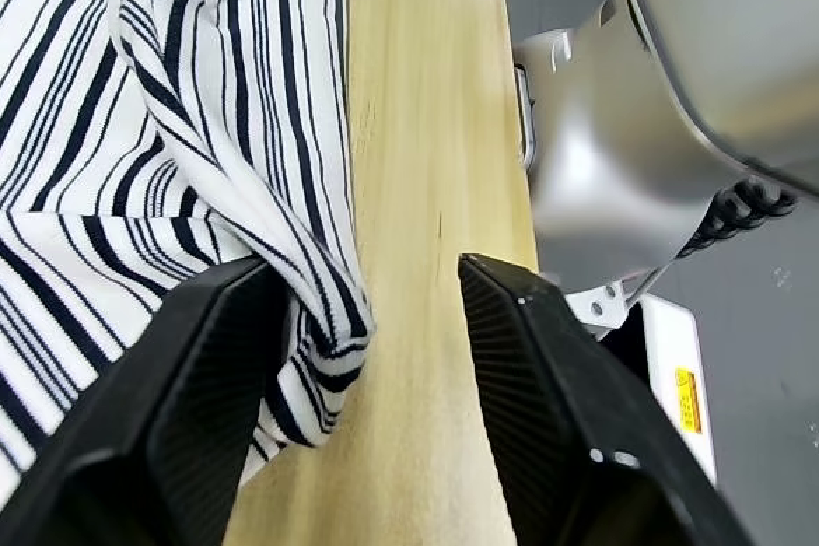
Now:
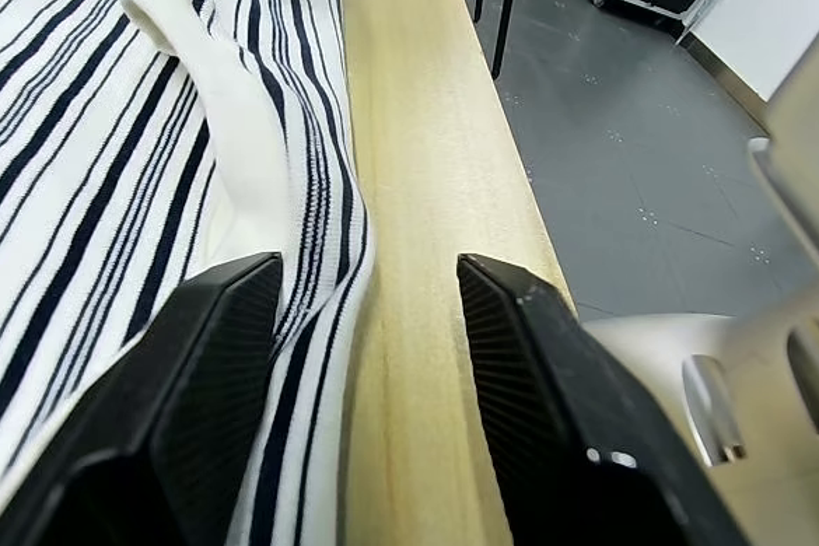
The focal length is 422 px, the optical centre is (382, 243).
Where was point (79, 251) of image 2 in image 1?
moved
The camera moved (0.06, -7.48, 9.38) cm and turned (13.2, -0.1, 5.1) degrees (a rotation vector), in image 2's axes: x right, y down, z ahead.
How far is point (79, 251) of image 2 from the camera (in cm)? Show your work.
Match in image 1: it moved, so can't triangulate
Depth: about 10.1 cm
